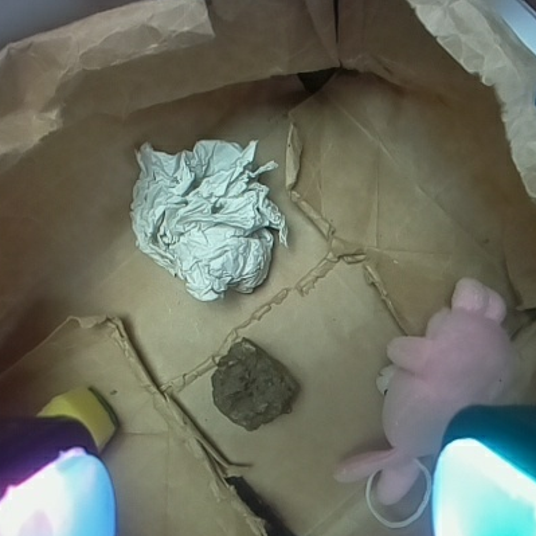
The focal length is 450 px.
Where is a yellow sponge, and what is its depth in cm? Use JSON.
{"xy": [79, 405], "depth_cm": 17.9}
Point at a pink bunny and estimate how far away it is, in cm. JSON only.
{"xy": [452, 368], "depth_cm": 16.7}
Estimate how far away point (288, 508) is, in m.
0.199
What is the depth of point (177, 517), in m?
0.196
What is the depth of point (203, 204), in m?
0.179
